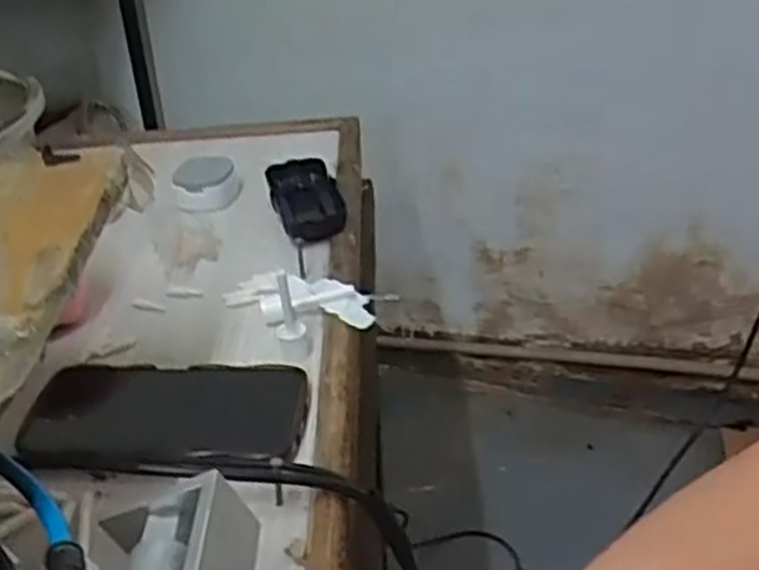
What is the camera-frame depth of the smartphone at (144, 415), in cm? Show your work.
Edge pixels: (23, 419), (306, 423)
Real span across the line of sight ≈ 17.2 cm
Span in the image = √((306 - 23)² + (423 - 419)²) = 283 px
Focal length ≈ 860 px
Distance from the camera = focal length · real span / span in the image = 860 · 17.2 / 283 = 52.3 cm
